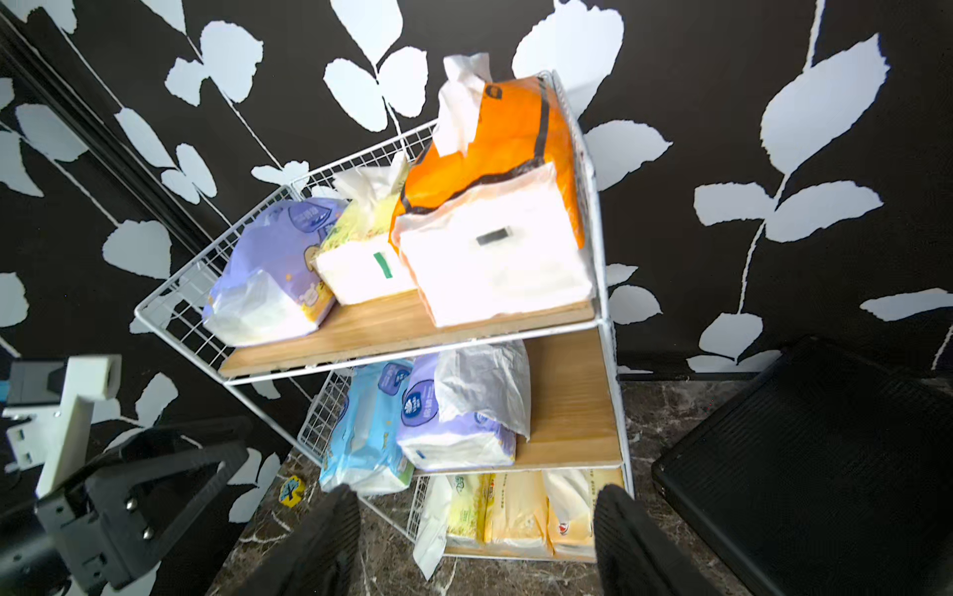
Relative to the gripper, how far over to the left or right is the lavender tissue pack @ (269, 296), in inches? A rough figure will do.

5 inches to the left

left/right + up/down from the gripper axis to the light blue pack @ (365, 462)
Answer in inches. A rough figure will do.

4 inches to the left, 7 inches down

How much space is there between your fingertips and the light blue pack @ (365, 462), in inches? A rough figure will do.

10 inches

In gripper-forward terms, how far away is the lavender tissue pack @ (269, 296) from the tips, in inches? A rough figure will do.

6 inches

